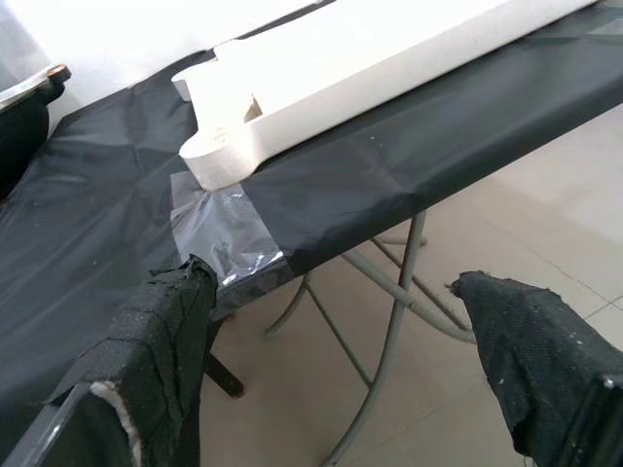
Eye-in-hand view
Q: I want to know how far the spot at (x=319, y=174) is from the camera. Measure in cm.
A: The depth is 26.9 centimeters.
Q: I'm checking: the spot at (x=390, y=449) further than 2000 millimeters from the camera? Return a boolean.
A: False
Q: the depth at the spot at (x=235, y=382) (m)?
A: It's about 1.025 meters away.
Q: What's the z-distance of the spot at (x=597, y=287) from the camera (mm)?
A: The camera is 916 millimeters from the spot at (x=597, y=287).
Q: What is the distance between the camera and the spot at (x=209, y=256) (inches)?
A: Around 9.4 inches.
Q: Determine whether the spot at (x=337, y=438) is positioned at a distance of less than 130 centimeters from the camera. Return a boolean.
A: True
